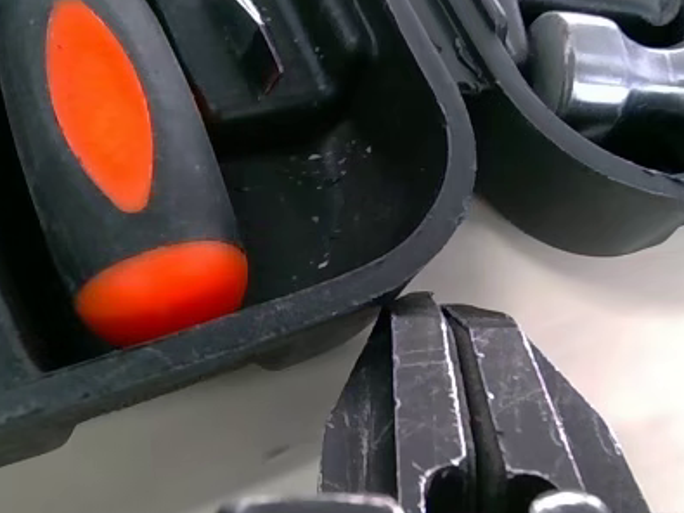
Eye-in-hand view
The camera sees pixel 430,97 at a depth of 0.11 m.
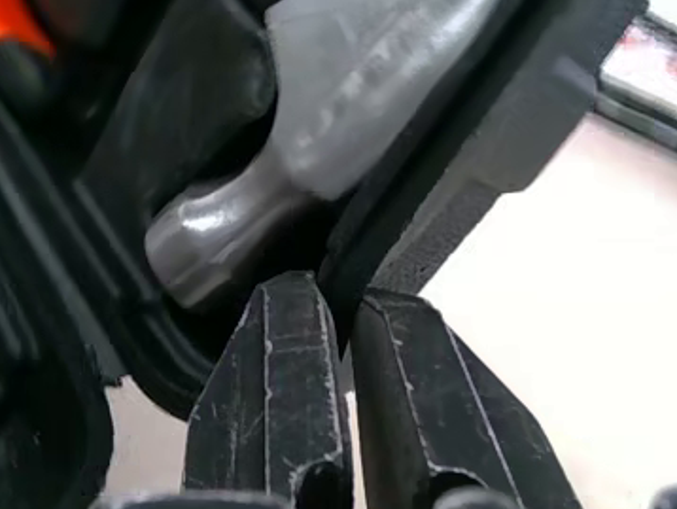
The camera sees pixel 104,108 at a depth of 0.16 m.
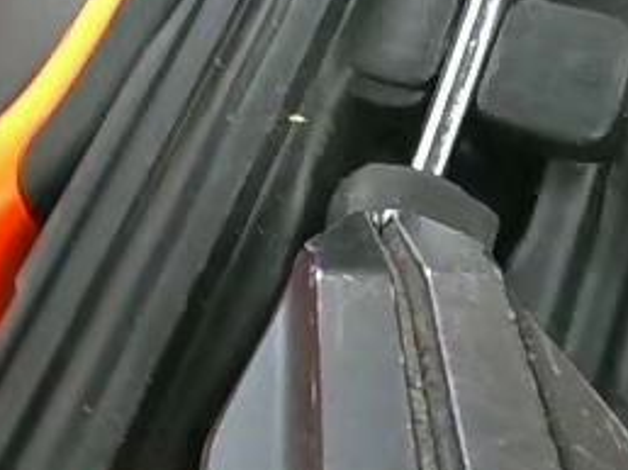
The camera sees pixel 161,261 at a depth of 0.10 m.
